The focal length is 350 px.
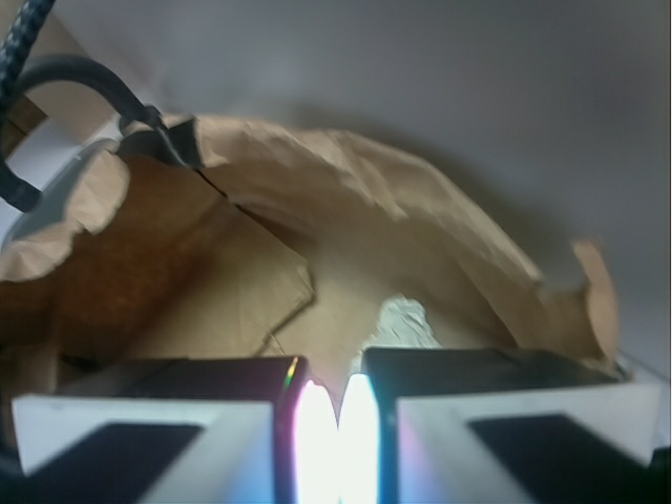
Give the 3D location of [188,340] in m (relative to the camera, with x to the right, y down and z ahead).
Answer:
(-0.088, 0.056, 0.229)

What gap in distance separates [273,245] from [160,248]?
0.079m

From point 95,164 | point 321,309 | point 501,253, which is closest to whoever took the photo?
point 501,253

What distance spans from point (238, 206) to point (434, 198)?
16.7 centimetres

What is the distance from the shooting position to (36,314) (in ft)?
0.559

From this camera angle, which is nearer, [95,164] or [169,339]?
[95,164]

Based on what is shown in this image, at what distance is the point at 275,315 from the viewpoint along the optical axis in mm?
222

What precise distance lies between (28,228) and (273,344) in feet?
1.046

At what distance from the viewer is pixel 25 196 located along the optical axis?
257 millimetres

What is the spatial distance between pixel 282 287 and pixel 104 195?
0.380 ft

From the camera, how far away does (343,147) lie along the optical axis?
0.138 meters

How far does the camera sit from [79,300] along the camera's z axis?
20.4 centimetres

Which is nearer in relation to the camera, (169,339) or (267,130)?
(267,130)

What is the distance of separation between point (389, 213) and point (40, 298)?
7.16 inches

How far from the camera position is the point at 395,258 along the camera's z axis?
0.216 metres

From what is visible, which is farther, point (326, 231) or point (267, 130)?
point (326, 231)

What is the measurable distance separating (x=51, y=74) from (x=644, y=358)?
16.20 inches

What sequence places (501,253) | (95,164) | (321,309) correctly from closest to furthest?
1. (501,253)
2. (95,164)
3. (321,309)

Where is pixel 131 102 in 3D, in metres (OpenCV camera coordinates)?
(-0.159, -0.131, 0.283)

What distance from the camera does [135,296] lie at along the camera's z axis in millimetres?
242

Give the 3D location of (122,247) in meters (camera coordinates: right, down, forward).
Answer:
(-0.126, -0.006, 0.217)

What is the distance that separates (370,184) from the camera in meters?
0.138

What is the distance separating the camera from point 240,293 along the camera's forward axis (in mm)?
235
